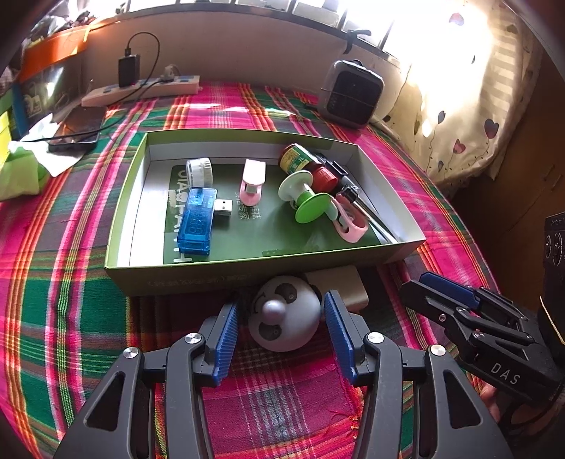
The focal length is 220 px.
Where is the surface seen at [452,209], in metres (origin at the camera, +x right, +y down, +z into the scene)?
(0.331, -0.060, 0.323)

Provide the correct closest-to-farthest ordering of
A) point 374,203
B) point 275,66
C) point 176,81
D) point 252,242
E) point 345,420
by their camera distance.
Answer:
point 345,420 < point 252,242 < point 374,203 < point 176,81 < point 275,66

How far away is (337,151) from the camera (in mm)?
240

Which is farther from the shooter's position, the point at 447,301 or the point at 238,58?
the point at 238,58

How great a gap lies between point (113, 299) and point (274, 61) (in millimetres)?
572

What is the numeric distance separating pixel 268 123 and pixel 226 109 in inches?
2.91

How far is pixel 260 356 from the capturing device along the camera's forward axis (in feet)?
0.371

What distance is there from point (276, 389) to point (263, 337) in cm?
3.4

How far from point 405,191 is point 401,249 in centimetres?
17.4

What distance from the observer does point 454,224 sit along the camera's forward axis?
0.941 feet

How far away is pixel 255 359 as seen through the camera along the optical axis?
111 mm

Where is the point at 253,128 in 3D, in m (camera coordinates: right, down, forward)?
(-0.039, -0.152, 0.268)

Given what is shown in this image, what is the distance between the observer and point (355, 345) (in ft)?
0.240

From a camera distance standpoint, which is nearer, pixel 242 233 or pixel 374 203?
pixel 242 233

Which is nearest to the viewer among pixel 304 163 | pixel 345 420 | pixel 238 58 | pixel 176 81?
pixel 345 420

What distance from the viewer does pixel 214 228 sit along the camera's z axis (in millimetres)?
154

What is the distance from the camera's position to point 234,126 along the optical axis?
0.848 ft

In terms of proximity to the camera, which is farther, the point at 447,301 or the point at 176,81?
the point at 176,81

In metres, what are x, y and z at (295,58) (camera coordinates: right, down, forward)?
(0.034, -0.454, 0.404)

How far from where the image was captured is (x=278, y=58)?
0.398 metres

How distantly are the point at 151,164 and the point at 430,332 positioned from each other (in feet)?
1.009

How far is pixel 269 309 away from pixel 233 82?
535mm

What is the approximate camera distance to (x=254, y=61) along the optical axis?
394 mm
